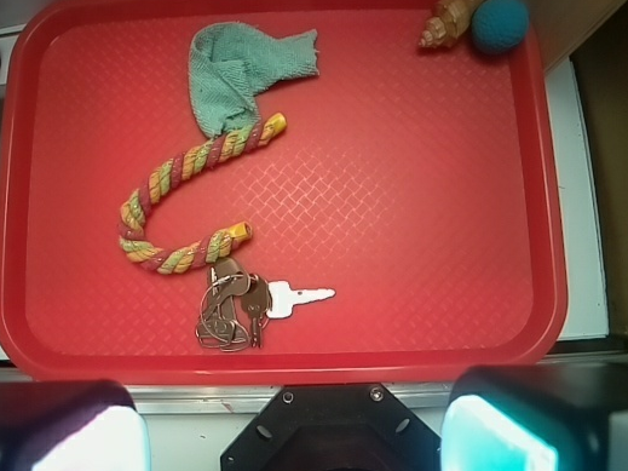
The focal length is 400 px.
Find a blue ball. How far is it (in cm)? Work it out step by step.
Position in the image: (499, 23)
Endpoints: (472, 27), (529, 22)
Size in pixels = √((529 - 472)² + (27 - 22)²) = 57 px
Real size ≈ 4.0 cm
Depth = focal length × real size / size in pixels = 400 × 4.0 / 57 = 28.1 cm
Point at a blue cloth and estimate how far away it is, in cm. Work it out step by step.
Position in the image: (237, 68)
Endpoints: (189, 79), (292, 79)
Size in pixels = 292 - 189 = 103 px
Real size ≈ 7.6 cm
Depth = focal length × real size / size in pixels = 400 × 7.6 / 103 = 29.5 cm
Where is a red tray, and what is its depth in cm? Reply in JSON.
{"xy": [432, 207], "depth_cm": 28.7}
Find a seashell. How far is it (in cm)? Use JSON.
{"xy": [454, 16], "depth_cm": 27.1}
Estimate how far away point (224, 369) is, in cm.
27.2
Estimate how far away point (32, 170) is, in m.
0.302
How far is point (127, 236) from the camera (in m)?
0.281
